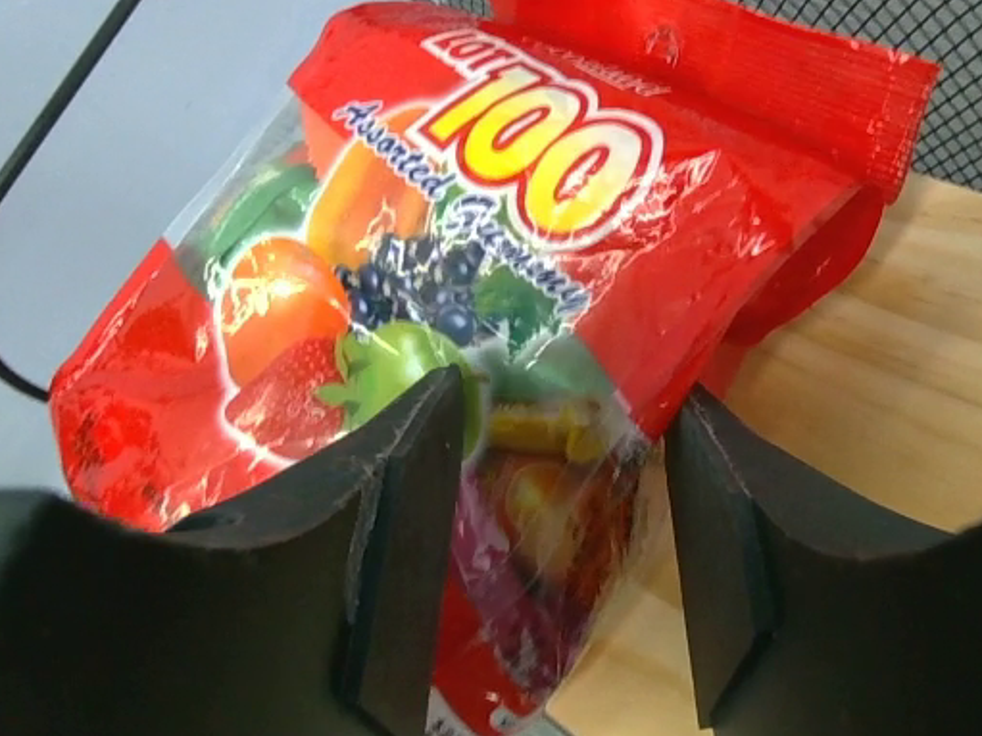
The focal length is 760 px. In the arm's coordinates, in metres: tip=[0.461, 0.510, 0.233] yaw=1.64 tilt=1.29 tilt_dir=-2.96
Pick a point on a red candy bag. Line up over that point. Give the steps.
Red candy bag: at (623, 171)
Spot straight below the gripper: (563, 391)
Gap right in the picture ≈ 0.022 m
Gap up in the picture ≈ 0.031 m
Picture right, in the arm's axes = (cos(yaw), sin(yaw)) = (cos(1.64), sin(1.64)) = (-0.069, 0.998)
Picture up, in the arm's axes = (-sin(yaw), cos(yaw)) = (-0.998, -0.069)
Move = gap right × picture right + gap up × picture up = 0.022 × (-0.069, 0.998) + 0.031 × (-0.998, -0.069) = (-0.032, 0.020) m
Goal = tip + move = (0.461, 0.510) + (-0.032, 0.020) = (0.429, 0.530) m
Distance to move = √((-0.032)² + 0.020²) = 0.038 m
Lined up already (within 0.02 m)? 0.038 ≥ 0.02, so no
